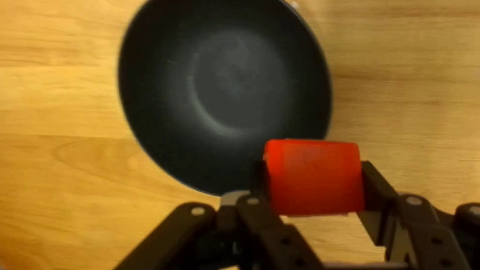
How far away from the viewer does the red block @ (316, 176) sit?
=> The camera is 15.2 cm from the red block @ (316, 176).
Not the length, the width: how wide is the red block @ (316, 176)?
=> Just about 4.2 cm.
